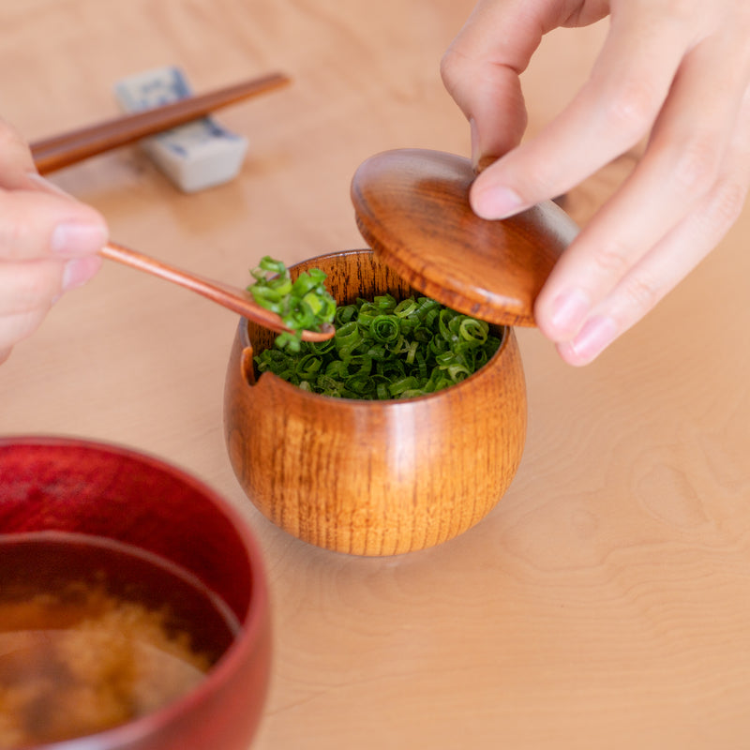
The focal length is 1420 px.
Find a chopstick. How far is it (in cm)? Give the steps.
Position in the image: (142, 124)
Edge pixels: (35, 159), (290, 79)
Size in pixels = sqrt((290 - 35)**2 + (159 - 79)**2) = 267 px
Real size ~ 9.4 cm
Depth = focal length * real size / size in pixels = 1420 * 9.4 / 267 = 50.0 cm
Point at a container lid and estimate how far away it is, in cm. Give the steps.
Position in the image: (457, 235)
Edge pixels: (353, 177), (541, 284)
Size in pixels = sqrt((541 - 353)**2 + (284 - 177)**2) = 216 px
Real size ~ 4.9 cm
Depth = focal length * real size / size in pixels = 1420 * 4.9 / 216 = 32.2 cm
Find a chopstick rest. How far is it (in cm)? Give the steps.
Position in the image: (183, 142)
Edge pixels: (131, 75), (225, 182)
Size in pixels = sqrt((225 - 131)**2 + (182 - 75)**2) = 142 px
Real size ~ 5.0 cm
Depth = focal length * real size / size in pixels = 1420 * 5.0 / 142 = 50.0 cm
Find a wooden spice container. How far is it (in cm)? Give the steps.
Position in the image: (418, 436)
Edge pixels: (322, 546), (469, 163)
Size in pixels = sqrt((469 - 322)**2 + (546 - 163)**2) = 410 px
Real size ~ 9.5 cm
Depth = focal length * real size / size in pixels = 1420 * 9.5 / 410 = 32.9 cm
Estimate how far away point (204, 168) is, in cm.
49.3
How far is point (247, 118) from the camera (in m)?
0.547
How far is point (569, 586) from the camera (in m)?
0.349
